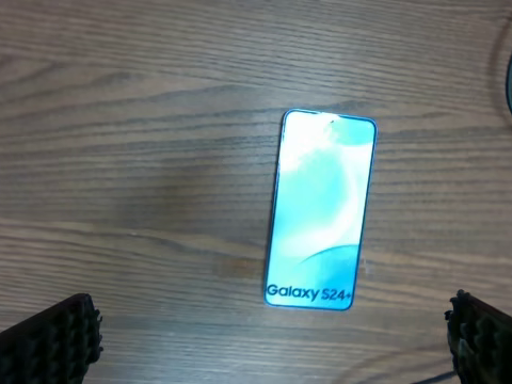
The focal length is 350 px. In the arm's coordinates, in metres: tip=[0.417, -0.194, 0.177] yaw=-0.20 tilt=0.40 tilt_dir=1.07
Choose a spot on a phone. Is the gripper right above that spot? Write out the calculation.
Phone: at (329, 140)
Where the gripper would land: (234, 217)
Gap right in the image ~ 0.073 m
Gap up in the image ~ 0.062 m
Image right, in the arm's axes = (cos(yaw), sin(yaw)) = (cos(-0.20), sin(-0.20)) = (0.980, -0.199)
Image up, in the arm's axes = (-sin(yaw), cos(yaw)) = (0.199, 0.980)
Move = gap right * image right + gap up * image up = 0.073 * (0.980, -0.199) + 0.062 * (0.199, 0.980) = (0.084, 0.046) m
New position = tip + move = (0.417, -0.194) + (0.084, 0.046) = (0.501, -0.148) m
Distance to move = sqrt(0.084**2 + 0.046**2) = 0.096 m
Lined up (within 0.02 m)? 0.096 >= 0.02, so no
